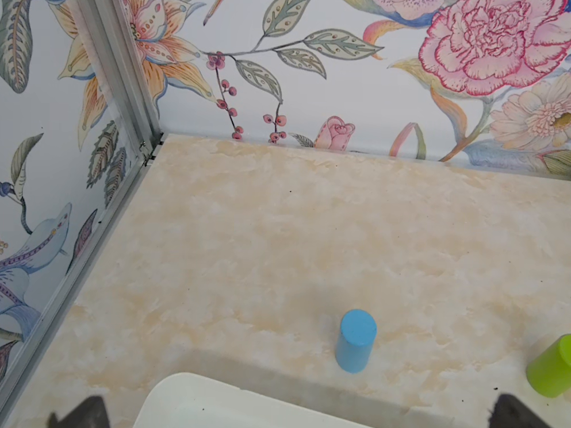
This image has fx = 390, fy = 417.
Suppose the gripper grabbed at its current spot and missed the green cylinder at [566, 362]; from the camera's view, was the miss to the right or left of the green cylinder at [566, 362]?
Left
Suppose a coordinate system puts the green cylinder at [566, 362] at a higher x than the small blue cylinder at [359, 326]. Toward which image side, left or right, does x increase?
Right
